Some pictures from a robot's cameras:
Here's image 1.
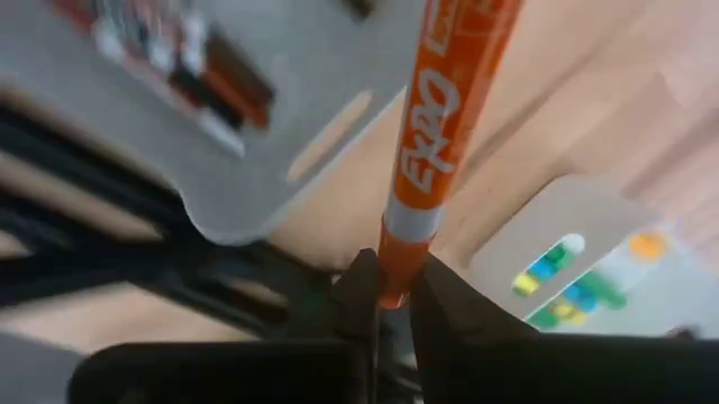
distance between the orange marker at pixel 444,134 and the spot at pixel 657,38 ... 27.0 centimetres
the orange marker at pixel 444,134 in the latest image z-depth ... 5.7 centimetres
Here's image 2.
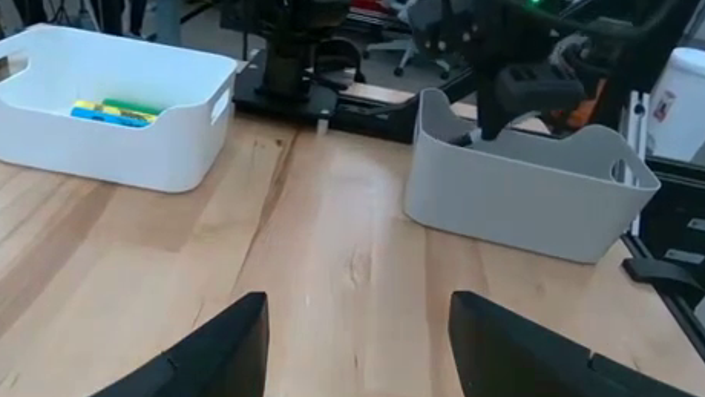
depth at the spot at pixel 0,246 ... 31.9 centimetres
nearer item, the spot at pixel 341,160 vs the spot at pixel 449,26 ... the spot at pixel 449,26
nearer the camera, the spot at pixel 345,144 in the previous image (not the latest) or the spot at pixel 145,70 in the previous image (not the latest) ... the spot at pixel 345,144 in the previous image (not the latest)
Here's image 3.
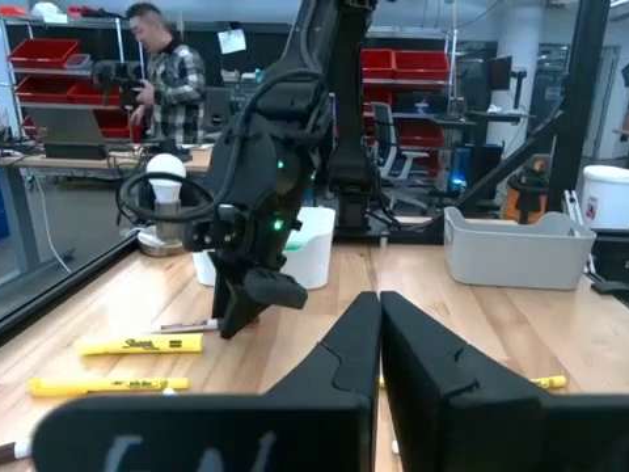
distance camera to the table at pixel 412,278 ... 61.9 centimetres
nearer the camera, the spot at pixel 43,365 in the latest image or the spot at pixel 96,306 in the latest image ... the spot at pixel 43,365 in the latest image
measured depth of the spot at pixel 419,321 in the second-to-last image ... 33.9 centimetres
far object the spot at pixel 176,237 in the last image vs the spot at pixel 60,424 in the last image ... the spot at pixel 176,237 in the last image
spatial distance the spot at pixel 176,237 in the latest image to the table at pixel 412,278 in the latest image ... 39.2 centimetres
